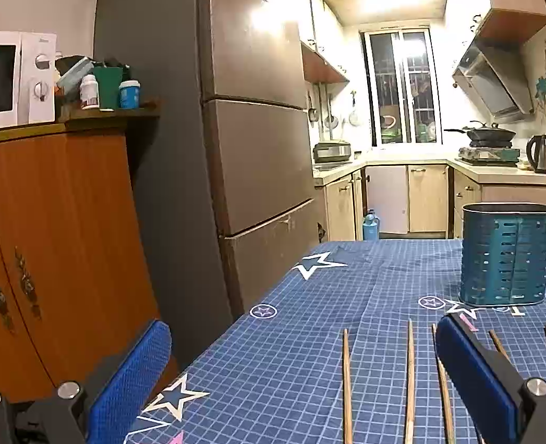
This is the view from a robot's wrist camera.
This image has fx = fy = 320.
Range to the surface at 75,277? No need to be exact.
65 centimetres
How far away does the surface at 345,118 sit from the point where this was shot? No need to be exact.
330 centimetres
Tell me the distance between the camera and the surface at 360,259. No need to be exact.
65 centimetres
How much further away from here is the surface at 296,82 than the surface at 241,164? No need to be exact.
27 centimetres
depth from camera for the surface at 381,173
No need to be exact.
289 centimetres
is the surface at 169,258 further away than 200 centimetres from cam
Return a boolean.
false
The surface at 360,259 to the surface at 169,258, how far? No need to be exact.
58 centimetres
